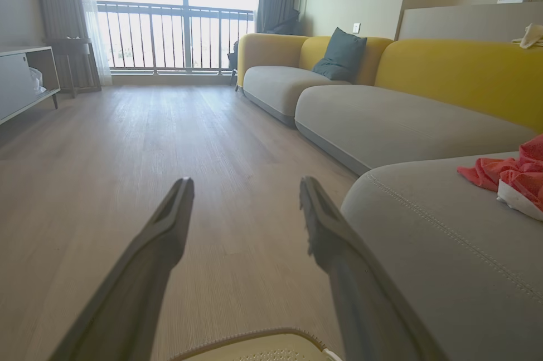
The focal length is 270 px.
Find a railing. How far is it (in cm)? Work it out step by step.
Pixel: (163, 37)
Edges: (172, 70), (176, 5)
Span in pixels = √((176 - 172)² + (70 - 5)²) = 65 px
Physical span ≈ 75.7 cm
Depth = focal length × physical span / span in pixels = 270 × 75.7 / 65 = 314.4 cm
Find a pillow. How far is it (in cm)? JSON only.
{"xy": [339, 67], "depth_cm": 190.4}
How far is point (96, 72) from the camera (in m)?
2.889
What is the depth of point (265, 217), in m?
1.005
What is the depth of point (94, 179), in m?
1.205
